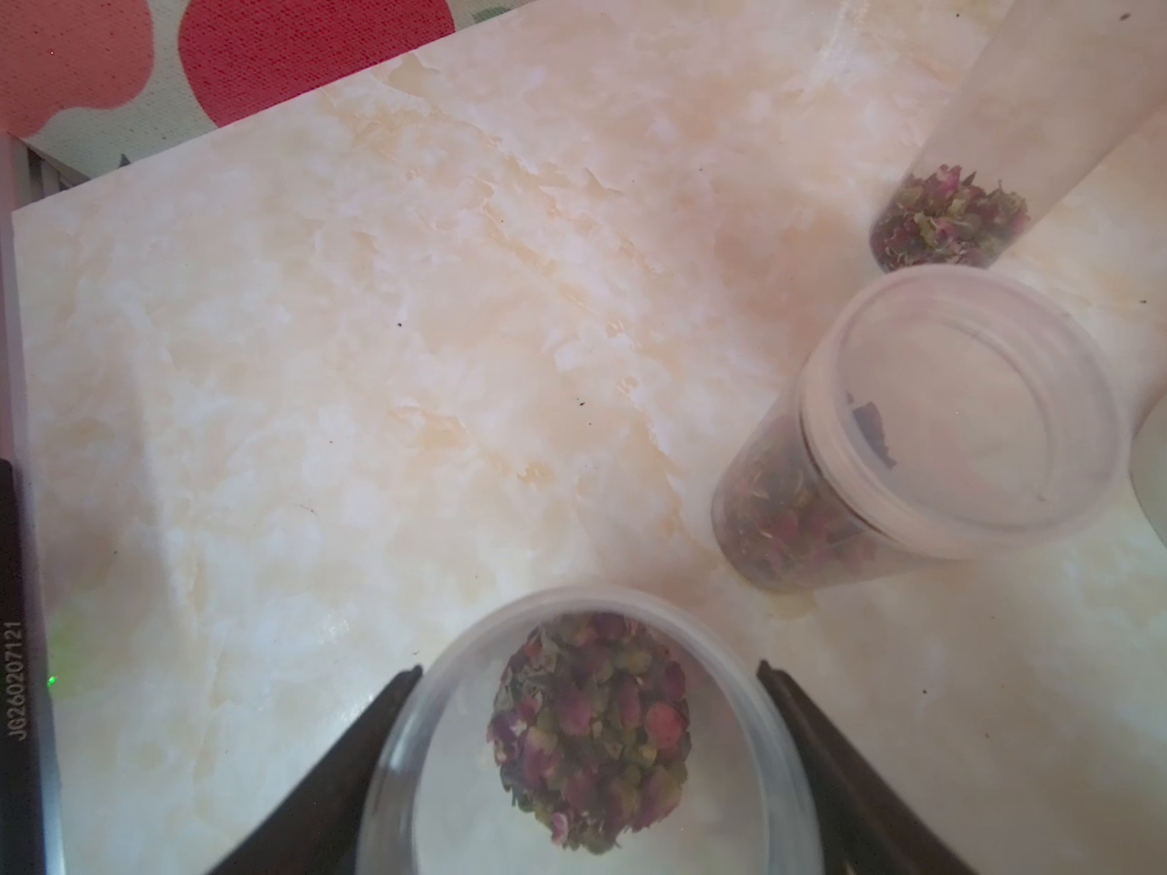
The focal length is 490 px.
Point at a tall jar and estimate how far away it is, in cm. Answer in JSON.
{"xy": [1076, 68], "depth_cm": 15.3}
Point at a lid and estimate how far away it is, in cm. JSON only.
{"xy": [988, 429], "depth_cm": 9.6}
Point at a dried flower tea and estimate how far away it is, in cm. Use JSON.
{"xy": [944, 223], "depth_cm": 21.1}
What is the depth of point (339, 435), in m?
0.224
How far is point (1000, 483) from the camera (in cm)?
9.3
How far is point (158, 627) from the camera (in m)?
0.198
